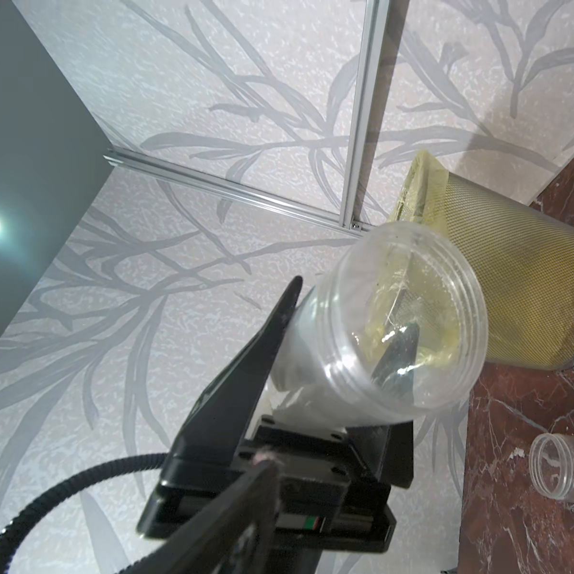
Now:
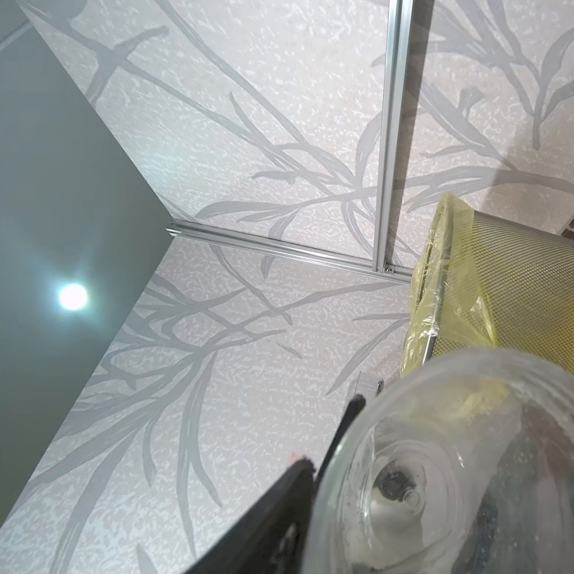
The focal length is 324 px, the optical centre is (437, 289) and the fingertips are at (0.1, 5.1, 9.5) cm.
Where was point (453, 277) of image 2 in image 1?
[425, 234]
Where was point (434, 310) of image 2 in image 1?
[405, 264]
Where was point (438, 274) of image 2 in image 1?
[411, 231]
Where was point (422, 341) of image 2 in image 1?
[391, 294]
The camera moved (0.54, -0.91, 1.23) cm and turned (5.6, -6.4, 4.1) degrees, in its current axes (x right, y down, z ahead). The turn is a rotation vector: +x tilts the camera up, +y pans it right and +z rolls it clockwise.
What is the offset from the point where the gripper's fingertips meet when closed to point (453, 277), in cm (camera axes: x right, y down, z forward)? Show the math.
Match in image 1: (425, 234)
Lens distortion: small, but non-square pixels can throw off triangulation
Depth by eye ≈ 32.4 cm
Right of the camera = (x - centre x) × depth / focal length = (453 - 437) × 32.4 / 324 = 1.6 cm
Down from the camera = (y - centre y) × depth / focal length = (277 - 289) × 32.4 / 324 = -1.2 cm
Offset = (right, down, depth) - fingertips = (1.6, -1.2, 32.4) - (0.1, 5.1, 9.5) = (1.5, -6.3, 22.9) cm
Is that point where the fingertips would close? no
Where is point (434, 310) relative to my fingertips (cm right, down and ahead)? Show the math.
Match in image 1: (405, 264)
Lens distortion: small, but non-square pixels can throw off triangulation
Depth by eye ≈ 31.6 cm
Right of the camera = (x - centre x) × depth / focal length = (434 - 437) × 31.6 / 324 = -0.3 cm
Down from the camera = (y - centre y) × depth / focal length = (310 - 289) × 31.6 / 324 = 2.0 cm
Offset = (right, down, depth) - fingertips = (-0.3, 2.0, 31.6) - (0.1, 5.1, 9.5) = (-0.4, -3.1, 22.1) cm
Is that point where the fingertips would close? no
